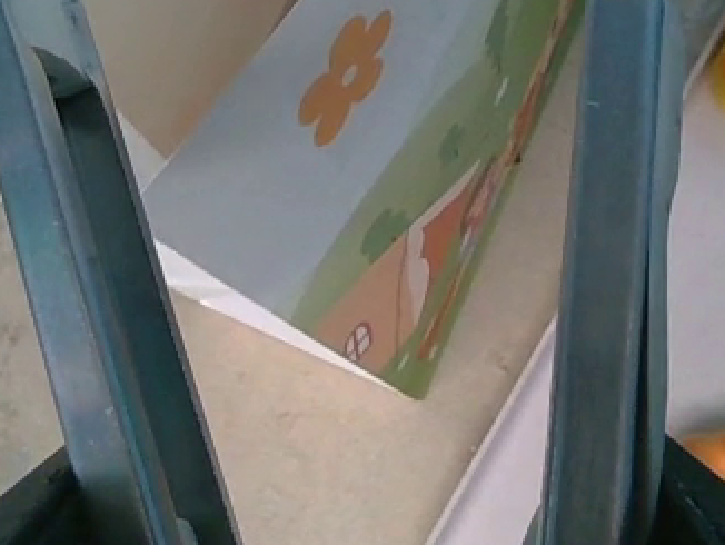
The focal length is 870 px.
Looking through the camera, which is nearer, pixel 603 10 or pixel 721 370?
pixel 603 10

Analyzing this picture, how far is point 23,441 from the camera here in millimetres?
396

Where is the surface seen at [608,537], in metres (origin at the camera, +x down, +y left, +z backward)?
(0.022, -0.021, -0.077)

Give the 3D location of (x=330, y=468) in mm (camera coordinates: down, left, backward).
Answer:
(80, 13, -371)

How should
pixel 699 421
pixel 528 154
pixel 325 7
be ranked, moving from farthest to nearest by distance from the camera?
pixel 528 154 → pixel 699 421 → pixel 325 7

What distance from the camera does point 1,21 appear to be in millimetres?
93

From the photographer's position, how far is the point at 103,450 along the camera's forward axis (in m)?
0.08

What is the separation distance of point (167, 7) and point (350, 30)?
131 millimetres

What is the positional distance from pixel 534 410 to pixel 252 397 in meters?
0.12

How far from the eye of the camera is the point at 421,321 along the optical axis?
30.3 centimetres

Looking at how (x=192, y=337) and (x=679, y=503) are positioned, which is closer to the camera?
(x=679, y=503)

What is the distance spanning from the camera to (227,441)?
38.0 centimetres

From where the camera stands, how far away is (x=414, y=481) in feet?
1.19

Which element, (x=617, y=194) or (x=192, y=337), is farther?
(x=192, y=337)

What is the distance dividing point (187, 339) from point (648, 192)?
32.9cm

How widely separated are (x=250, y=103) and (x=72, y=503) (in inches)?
3.86

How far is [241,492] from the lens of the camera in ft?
1.23

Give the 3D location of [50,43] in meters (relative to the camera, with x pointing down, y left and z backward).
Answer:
(-0.026, 0.036, -0.098)

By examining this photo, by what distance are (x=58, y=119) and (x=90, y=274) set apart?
2.3 centimetres

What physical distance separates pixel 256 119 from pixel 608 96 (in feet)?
0.31

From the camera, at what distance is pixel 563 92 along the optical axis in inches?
15.15

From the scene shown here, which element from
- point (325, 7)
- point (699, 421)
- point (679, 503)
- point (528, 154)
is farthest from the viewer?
point (528, 154)

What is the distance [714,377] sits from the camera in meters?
0.35
